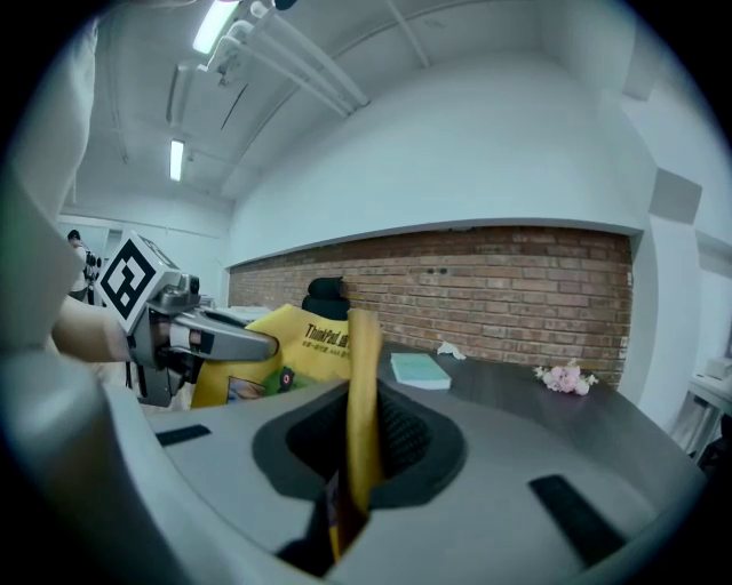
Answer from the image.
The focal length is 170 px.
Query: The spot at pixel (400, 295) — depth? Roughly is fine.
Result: 1.02 metres
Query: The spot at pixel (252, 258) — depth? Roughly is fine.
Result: 2.11 metres
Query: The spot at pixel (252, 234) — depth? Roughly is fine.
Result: 2.19 metres
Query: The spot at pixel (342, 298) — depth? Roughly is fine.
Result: 1.15 metres
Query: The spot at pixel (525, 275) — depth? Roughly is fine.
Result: 0.65 metres
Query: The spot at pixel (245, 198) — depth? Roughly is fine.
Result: 2.75 metres
